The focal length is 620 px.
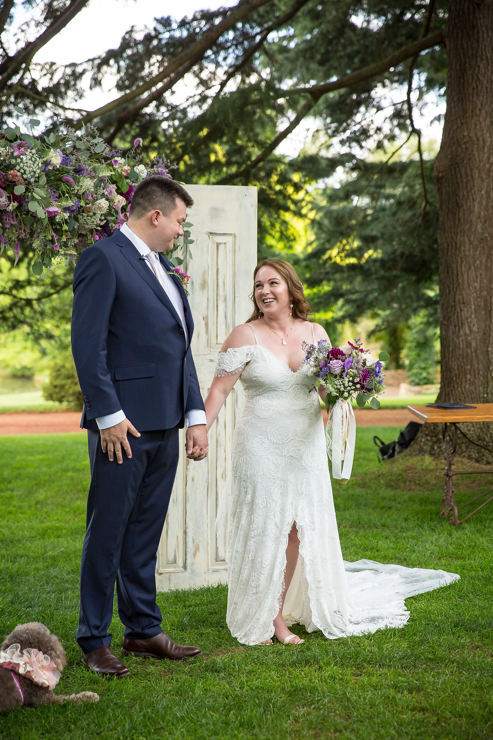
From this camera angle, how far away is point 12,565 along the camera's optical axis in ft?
15.9

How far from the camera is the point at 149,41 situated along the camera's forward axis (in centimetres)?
831

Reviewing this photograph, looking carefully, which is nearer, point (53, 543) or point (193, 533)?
point (193, 533)

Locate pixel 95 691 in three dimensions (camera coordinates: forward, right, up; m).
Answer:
(2.79, -0.68, -1.45)

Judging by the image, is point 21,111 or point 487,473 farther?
point 487,473

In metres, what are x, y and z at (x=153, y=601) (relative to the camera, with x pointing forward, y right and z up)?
(3.13, -0.47, -1.17)

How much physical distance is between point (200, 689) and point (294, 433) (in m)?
1.37

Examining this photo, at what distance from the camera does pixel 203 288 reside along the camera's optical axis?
4359mm

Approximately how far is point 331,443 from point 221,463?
1149mm

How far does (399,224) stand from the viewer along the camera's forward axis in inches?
448

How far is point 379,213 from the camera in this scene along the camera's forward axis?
1250 cm

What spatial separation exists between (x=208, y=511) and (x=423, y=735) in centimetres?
225

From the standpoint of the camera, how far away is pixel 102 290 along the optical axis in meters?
2.72

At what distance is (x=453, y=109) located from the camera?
7836 millimetres

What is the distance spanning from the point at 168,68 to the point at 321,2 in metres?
3.88

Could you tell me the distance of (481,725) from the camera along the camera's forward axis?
2410mm

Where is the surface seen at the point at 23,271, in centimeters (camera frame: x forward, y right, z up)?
(1814, -652, 288)

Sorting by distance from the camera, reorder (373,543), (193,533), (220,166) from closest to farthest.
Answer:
(193,533), (373,543), (220,166)

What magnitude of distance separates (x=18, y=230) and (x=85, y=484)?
5552 millimetres

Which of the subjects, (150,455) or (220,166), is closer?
(150,455)

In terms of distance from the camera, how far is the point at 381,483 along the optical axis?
7625 mm

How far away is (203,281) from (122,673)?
2531 mm

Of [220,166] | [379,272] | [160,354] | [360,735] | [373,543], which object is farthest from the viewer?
[379,272]
